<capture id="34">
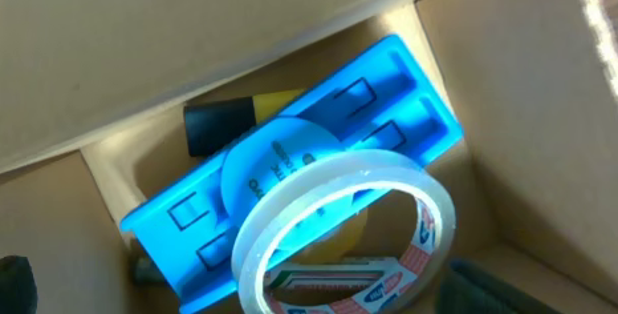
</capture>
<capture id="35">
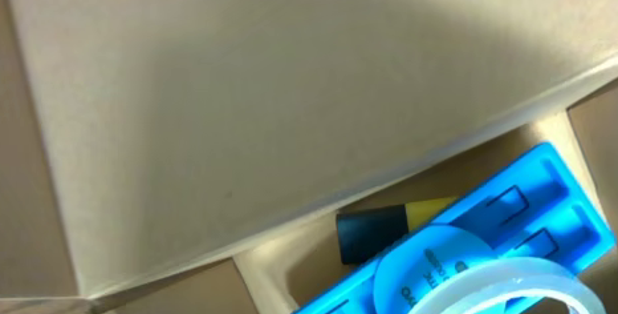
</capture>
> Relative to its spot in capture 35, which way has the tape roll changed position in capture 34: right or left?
left
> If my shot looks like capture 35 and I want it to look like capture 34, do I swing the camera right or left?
right
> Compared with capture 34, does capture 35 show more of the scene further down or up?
up
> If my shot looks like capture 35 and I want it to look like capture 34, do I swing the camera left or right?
right
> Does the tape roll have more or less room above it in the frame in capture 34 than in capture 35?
less
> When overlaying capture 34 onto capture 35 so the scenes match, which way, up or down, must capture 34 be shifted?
down
